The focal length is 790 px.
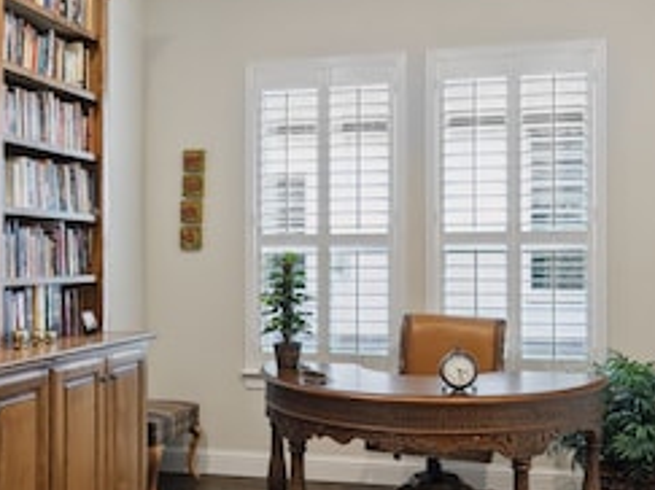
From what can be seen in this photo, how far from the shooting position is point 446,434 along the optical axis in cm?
283

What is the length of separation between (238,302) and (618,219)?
216cm

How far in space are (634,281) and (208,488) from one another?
2.52m

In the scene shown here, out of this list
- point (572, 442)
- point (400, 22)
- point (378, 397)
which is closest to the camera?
point (378, 397)

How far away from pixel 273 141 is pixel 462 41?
1.20 meters

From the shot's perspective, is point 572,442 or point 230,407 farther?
point 230,407

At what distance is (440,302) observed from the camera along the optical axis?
4.31 m

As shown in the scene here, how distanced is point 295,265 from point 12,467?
1.32 metres

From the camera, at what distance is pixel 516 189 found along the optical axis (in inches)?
165

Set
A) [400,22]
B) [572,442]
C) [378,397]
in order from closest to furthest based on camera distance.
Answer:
[378,397] < [572,442] < [400,22]

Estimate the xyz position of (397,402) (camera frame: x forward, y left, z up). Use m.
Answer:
(2.83, -0.26, -0.56)

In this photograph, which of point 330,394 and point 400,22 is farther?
point 400,22

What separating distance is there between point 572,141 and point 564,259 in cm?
63

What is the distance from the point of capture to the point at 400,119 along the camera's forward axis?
4.36m

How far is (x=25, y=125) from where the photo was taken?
337cm

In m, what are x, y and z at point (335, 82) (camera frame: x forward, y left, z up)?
(4.47, -0.05, 0.92)

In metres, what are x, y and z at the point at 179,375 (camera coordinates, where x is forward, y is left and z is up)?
(4.74, 0.87, -0.77)

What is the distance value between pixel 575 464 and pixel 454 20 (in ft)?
7.99

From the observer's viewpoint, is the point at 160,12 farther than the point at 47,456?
Yes

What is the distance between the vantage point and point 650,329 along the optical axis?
13.3 feet

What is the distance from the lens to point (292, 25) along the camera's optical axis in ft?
14.9

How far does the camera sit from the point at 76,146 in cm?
373

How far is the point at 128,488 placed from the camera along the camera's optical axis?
3.58m
